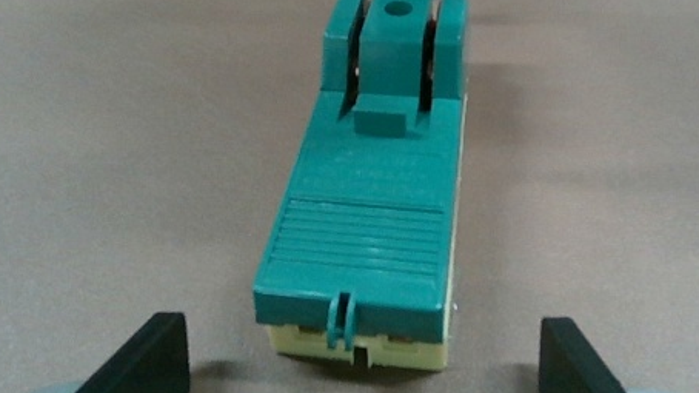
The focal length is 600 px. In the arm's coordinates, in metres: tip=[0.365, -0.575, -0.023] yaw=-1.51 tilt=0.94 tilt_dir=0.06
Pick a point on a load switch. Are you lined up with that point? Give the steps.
Load switch: pixel (370, 193)
Where the gripper would land if it went straight down: (366, 348)
Offset right in the picture ~ 0.003 m
Offset up in the picture ~ 0.019 m
Picture right, in the arm's axes = (cos(yaw), sin(yaw)) = (cos(-1.51), sin(-1.51)) = (0.061, -0.998)
Picture up, in the arm's axes = (-sin(yaw), cos(yaw)) = (0.998, 0.061)
Move = offset right * picture right + offset up * picture up = 0.003 * (0.061, -0.998) + 0.019 * (0.998, 0.061) = (0.019, -0.002) m
Goal = tip + move = (0.365, -0.575) + (0.019, -0.002) = (0.384, -0.577) m
Distance to move = sqrt(0.019**2 + (-0.002)**2) = 0.019 m
Lined up (within 0.02 m)? 0.019 < 0.02, so yes
